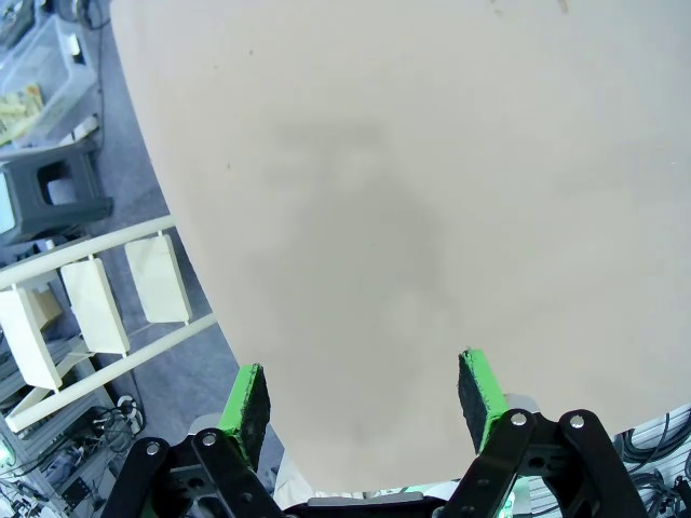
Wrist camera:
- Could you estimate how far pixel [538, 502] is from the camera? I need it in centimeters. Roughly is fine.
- 53 cm from the camera.
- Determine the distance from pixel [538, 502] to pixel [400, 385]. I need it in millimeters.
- Somewhere around 453 mm.
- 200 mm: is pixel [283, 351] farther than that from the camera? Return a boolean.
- true
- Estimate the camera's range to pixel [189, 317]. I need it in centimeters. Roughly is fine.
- Depth: 118 cm.
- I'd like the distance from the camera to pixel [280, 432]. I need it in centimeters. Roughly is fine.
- Approximately 39 cm.
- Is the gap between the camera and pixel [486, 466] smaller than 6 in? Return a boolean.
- true
